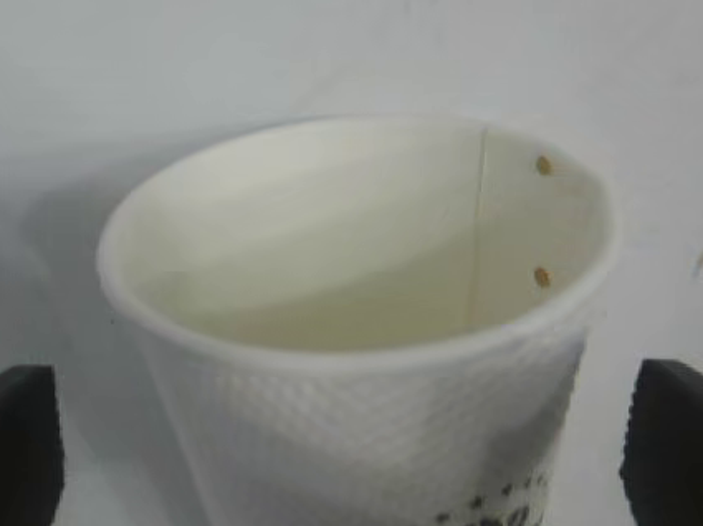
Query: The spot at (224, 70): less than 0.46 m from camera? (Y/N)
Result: Y
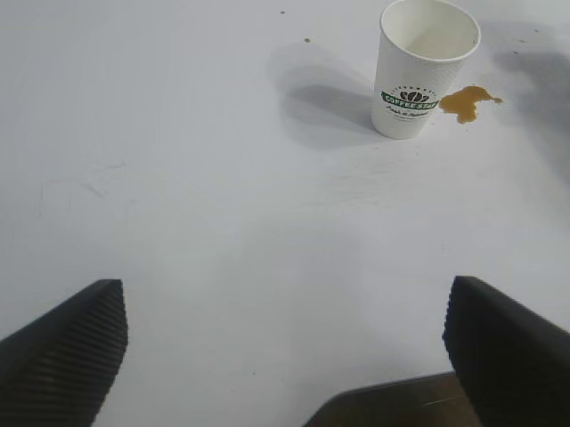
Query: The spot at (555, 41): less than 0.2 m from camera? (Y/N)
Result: N
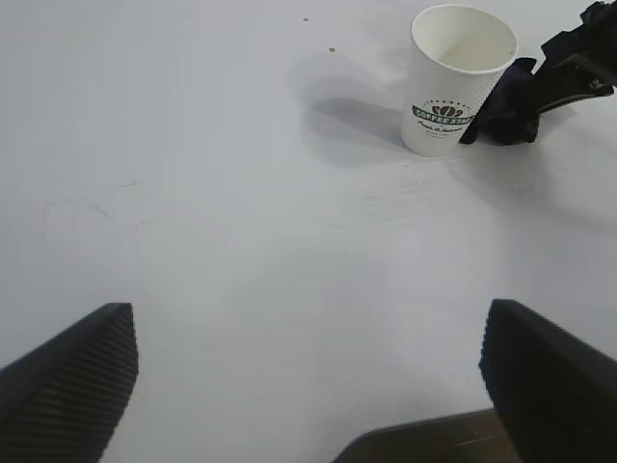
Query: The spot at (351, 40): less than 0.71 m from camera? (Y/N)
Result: Y
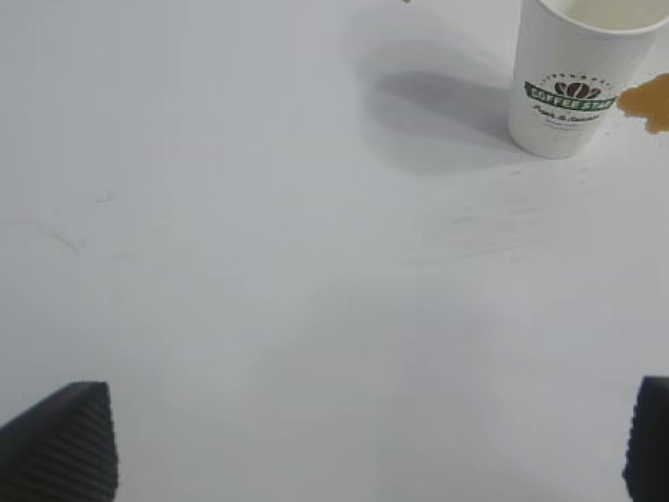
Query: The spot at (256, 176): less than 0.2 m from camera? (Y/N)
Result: N
